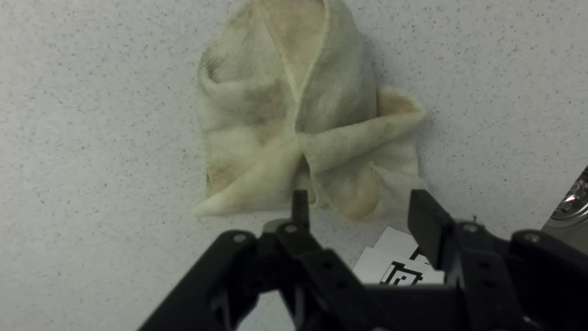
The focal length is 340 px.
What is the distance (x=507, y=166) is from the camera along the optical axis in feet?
0.962

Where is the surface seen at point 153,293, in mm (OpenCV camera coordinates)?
(-138, 124, 329)

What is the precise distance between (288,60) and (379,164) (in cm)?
9.7

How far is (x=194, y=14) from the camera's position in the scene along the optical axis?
0.233 m

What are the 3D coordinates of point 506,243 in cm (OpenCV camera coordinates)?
(7.7, 2.8, 12.3)

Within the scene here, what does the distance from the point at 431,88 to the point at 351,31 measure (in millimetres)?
101

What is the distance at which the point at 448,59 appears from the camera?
254mm

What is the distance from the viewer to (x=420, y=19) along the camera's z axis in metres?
0.241

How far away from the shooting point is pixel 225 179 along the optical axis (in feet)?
0.911

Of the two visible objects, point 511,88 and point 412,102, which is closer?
point 412,102

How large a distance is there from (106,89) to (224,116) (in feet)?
0.289

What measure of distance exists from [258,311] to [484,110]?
0.284m

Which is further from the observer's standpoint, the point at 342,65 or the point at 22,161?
the point at 22,161

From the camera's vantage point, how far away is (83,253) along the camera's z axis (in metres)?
0.306

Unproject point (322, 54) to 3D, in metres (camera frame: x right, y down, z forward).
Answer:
(0.015, -0.063, 0.187)

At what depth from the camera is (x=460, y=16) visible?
0.794 feet

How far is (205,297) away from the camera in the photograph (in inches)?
3.53

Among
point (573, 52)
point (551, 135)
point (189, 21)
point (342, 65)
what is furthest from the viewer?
point (551, 135)

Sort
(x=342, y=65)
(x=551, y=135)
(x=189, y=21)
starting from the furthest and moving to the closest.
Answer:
(x=551, y=135) → (x=189, y=21) → (x=342, y=65)

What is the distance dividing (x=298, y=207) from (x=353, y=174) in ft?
0.326

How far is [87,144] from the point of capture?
26.6 centimetres

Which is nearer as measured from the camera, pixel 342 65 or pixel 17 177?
pixel 342 65
